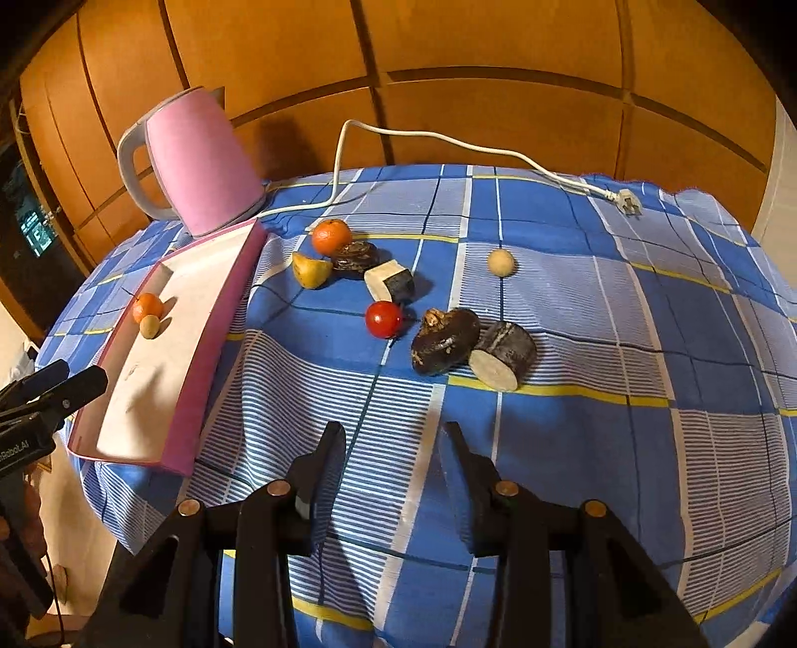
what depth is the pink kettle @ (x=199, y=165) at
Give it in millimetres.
305 millimetres.
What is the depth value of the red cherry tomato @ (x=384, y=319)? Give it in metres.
Depth: 0.206 metres.
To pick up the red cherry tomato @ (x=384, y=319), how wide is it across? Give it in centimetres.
About 2.7 centimetres, judging by the image.
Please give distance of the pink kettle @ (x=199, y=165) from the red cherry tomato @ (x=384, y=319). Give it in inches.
14.4 inches or so.
